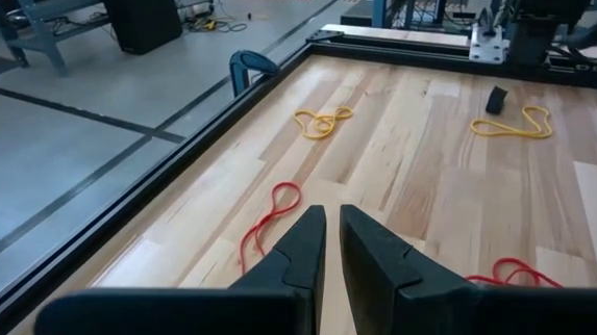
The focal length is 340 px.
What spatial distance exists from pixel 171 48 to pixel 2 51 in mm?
1800

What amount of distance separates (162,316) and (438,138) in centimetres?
42.9

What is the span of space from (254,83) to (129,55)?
319.3 cm

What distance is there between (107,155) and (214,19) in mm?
2525

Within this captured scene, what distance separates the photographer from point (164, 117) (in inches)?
88.90

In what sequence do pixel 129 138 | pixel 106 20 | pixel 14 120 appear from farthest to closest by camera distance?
1. pixel 106 20
2. pixel 14 120
3. pixel 129 138

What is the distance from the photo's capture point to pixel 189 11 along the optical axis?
3.819m

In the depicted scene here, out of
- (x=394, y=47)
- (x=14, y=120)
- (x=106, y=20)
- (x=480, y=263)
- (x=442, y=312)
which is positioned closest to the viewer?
(x=442, y=312)

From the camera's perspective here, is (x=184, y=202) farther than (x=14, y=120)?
No

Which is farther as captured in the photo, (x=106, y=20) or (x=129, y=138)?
(x=106, y=20)

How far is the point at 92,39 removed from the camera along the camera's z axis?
358.1cm

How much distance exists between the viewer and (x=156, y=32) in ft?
10.588

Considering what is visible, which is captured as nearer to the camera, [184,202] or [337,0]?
[184,202]

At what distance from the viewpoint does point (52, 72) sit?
2959mm

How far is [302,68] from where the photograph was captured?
606 millimetres

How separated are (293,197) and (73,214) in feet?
5.337

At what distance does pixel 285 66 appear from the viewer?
0.578 meters

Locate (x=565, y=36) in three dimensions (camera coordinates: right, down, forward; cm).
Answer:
(42.2, -20.7, 51.9)

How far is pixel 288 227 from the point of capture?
323 mm

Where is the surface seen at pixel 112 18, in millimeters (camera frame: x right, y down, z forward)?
(-1704, -1367, 3069)

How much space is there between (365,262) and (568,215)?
0.334 metres

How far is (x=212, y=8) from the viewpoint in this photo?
13.394 feet

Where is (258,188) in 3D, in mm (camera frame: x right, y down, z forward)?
(-43, 23, 367)
